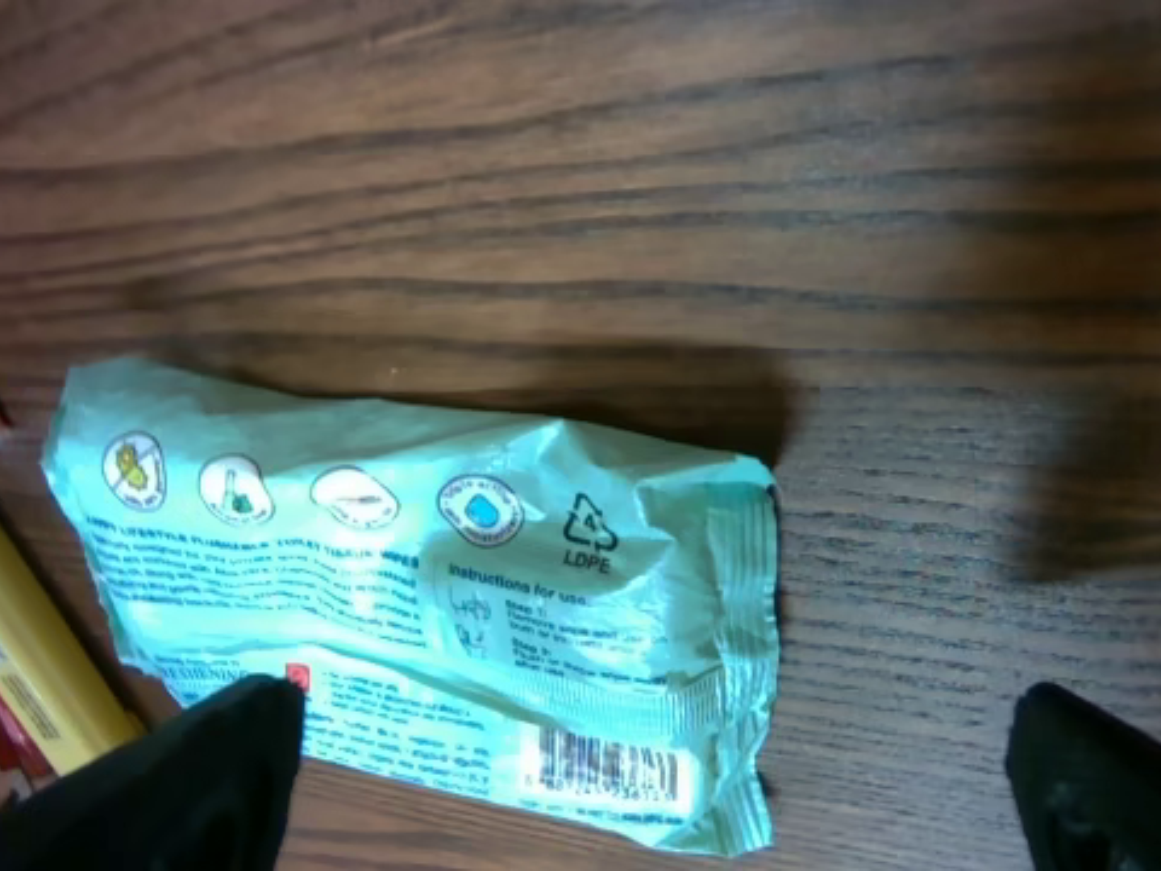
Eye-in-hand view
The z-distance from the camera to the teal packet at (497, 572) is 115 mm.
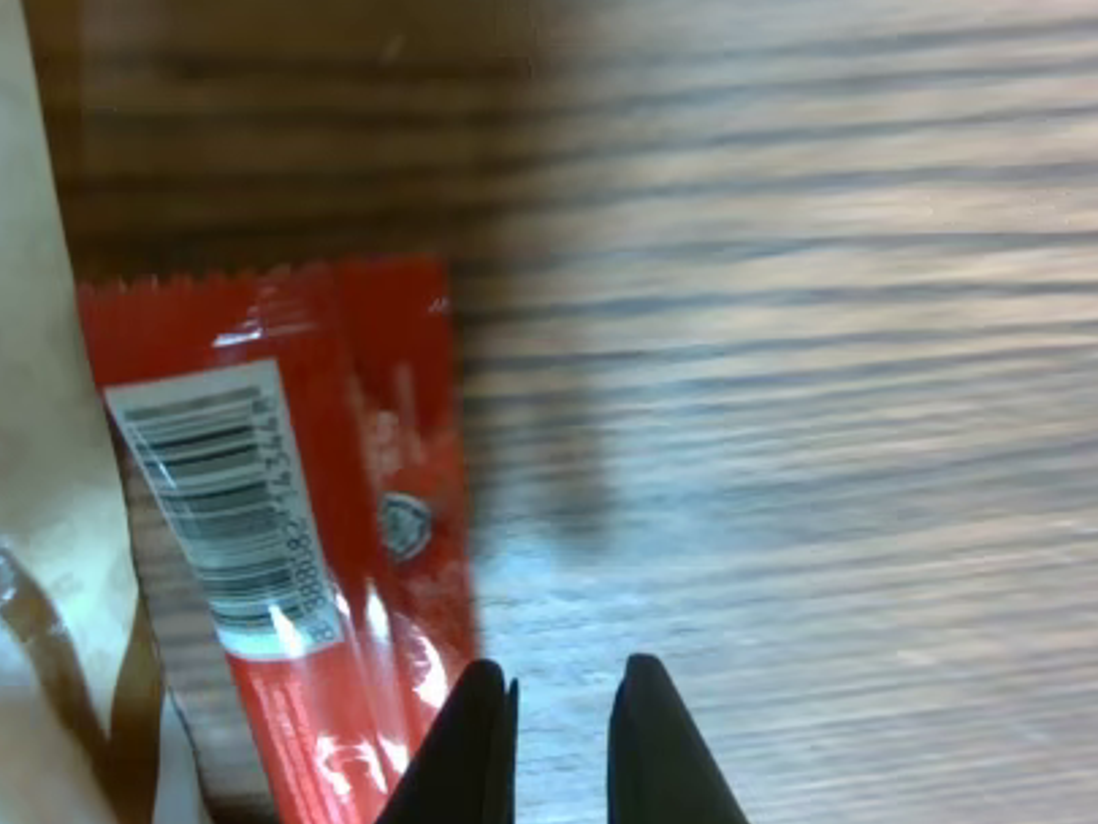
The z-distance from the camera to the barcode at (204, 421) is 84 mm.
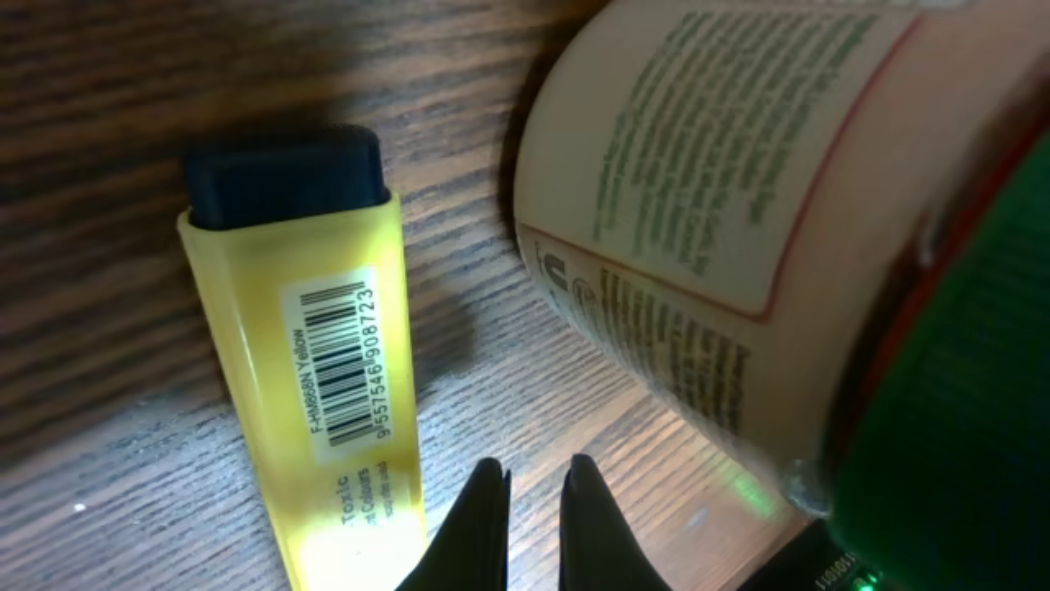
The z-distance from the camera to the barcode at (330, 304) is 69 mm.
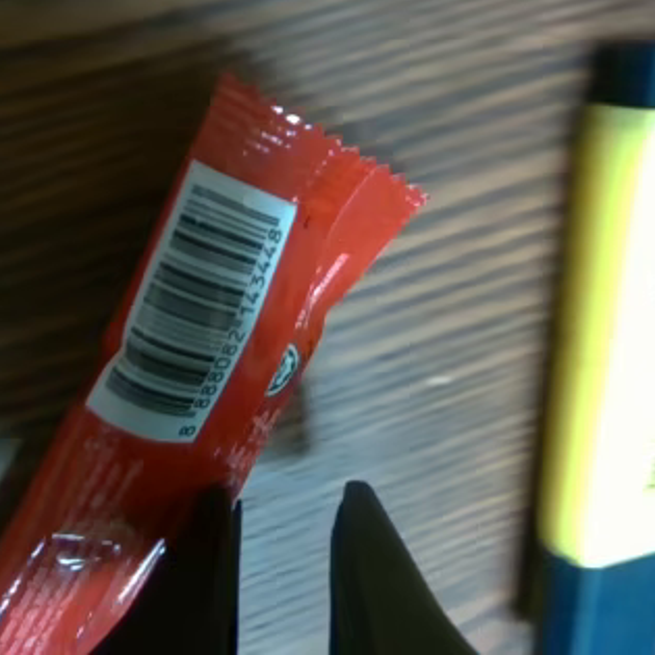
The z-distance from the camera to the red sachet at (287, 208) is 81 mm.
